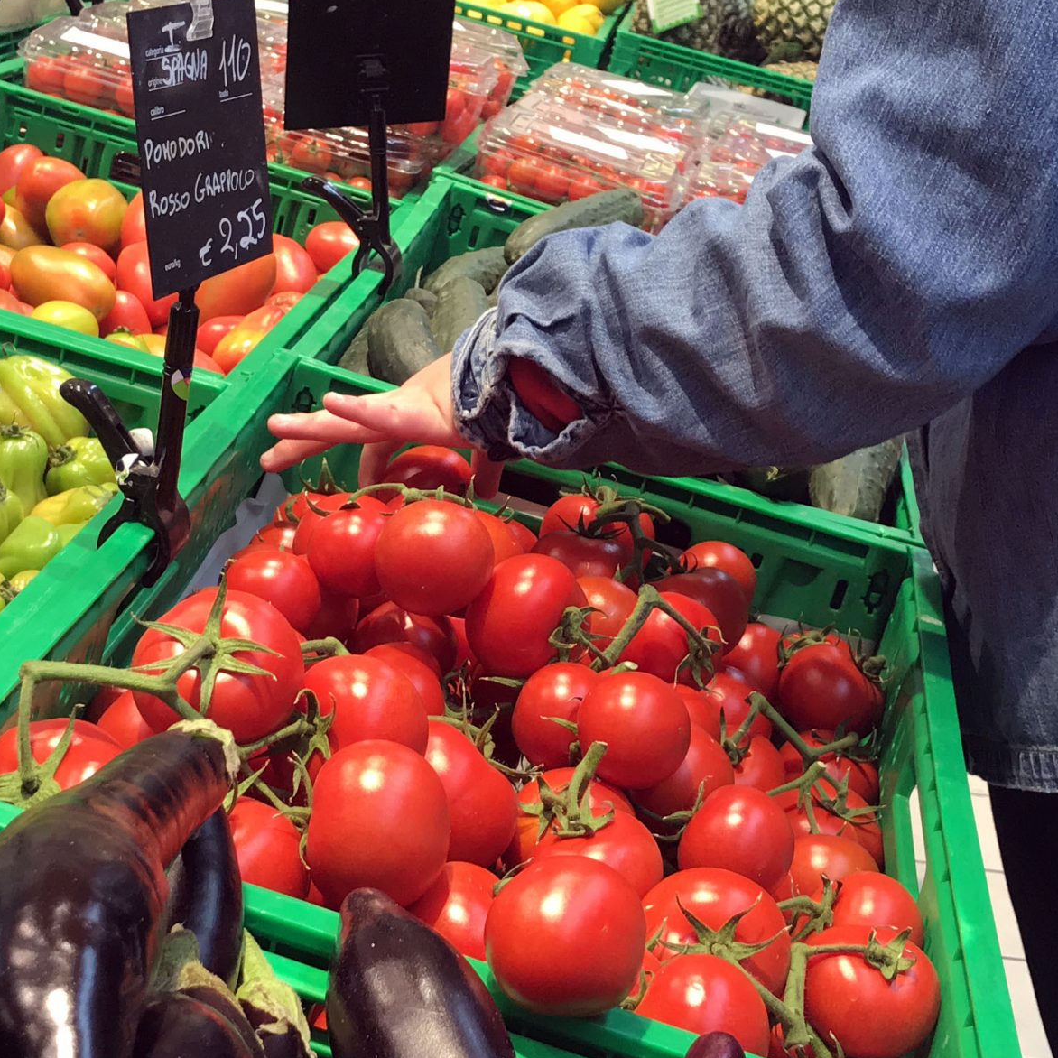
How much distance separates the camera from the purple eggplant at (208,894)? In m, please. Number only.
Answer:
0.667
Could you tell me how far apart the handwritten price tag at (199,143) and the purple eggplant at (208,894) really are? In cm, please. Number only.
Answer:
40.1
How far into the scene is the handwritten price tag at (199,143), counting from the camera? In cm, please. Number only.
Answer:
92.8
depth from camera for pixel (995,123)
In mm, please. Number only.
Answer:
710
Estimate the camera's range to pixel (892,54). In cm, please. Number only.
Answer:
73.8
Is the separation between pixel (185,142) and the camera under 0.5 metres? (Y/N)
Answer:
N
